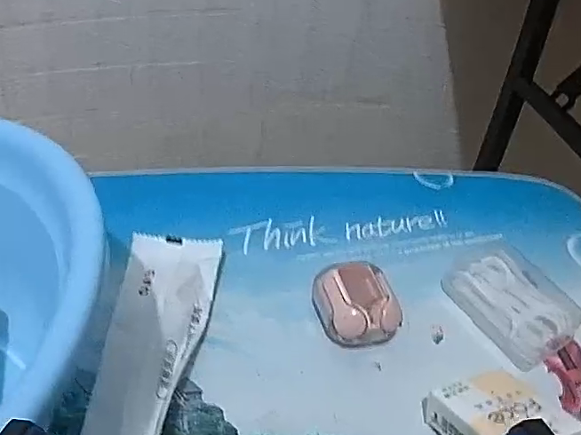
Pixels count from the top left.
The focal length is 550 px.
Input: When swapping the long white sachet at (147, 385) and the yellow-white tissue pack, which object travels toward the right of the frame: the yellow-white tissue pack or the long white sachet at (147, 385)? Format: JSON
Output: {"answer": "the long white sachet"}
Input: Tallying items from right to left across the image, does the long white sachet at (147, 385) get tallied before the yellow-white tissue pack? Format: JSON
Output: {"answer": "no"}
